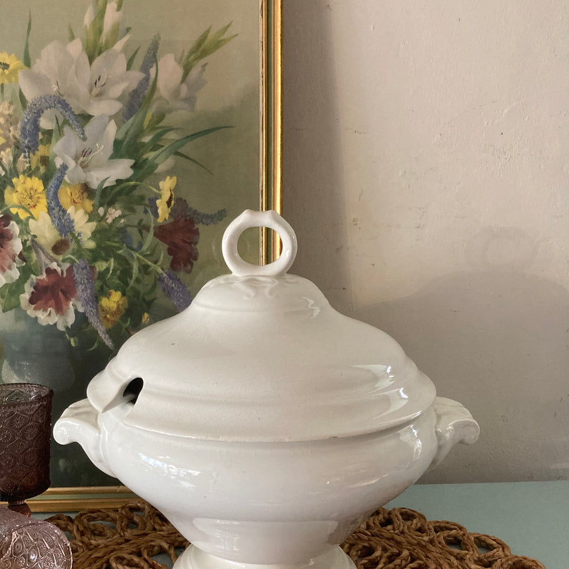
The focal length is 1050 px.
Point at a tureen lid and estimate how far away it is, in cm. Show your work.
Location: (262, 361)
Opposite edges: (111, 359), (432, 383)
Apparent size = sqrt((432 - 111)^2 + (383 - 359)^2) = 322 px
Real size ≈ 22.3 cm
Distance from the camera = focal length * real size / apparent size = 1050 * 22.3 / 322 = 72.7 cm
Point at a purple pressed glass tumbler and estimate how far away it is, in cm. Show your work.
Location: (12, 441)
Opposite edges: (9, 383), (16, 510)
Apparent size = sqrt((16 - 9)^2 + (510 - 383)^2) = 127 px
Real size ≈ 10.7 cm
Distance from the camera = focal length * real size / apparent size = 1050 * 10.7 / 127 = 88.5 cm
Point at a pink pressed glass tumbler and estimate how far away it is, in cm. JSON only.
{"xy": [10, 559], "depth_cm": 81.2}
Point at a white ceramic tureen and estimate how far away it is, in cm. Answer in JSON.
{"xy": [262, 437], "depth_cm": 68.9}
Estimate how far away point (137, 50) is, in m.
0.92
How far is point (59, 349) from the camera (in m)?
0.97
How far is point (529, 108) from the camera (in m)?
0.99
